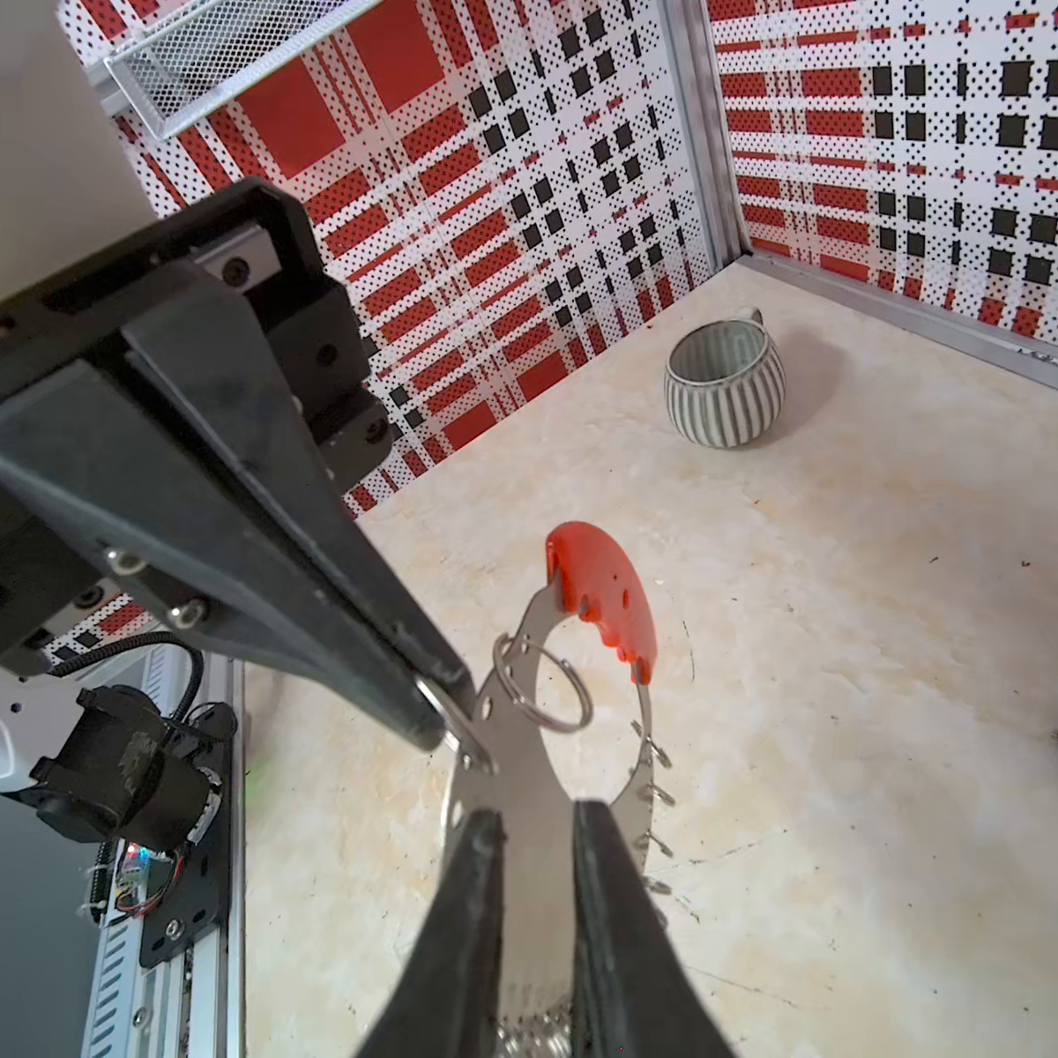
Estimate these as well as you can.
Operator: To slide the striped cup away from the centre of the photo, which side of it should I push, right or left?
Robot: left
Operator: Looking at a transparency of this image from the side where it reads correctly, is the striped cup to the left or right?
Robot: right
